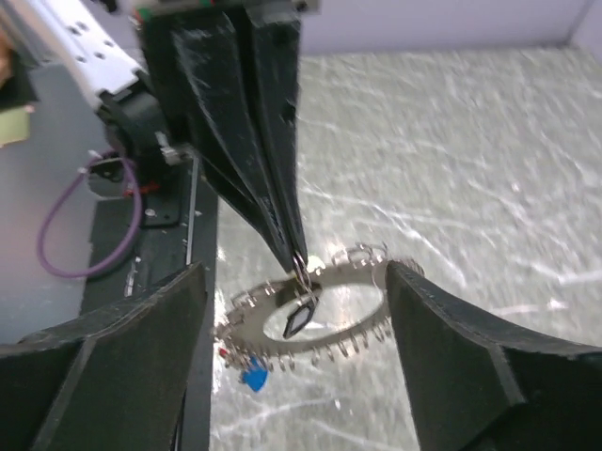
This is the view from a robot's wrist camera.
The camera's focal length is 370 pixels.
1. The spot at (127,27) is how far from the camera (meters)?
0.651
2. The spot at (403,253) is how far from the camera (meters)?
0.483
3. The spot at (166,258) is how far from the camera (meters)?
0.468
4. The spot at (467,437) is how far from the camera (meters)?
0.076
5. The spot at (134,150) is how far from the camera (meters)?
0.443
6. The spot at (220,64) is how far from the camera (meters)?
0.147
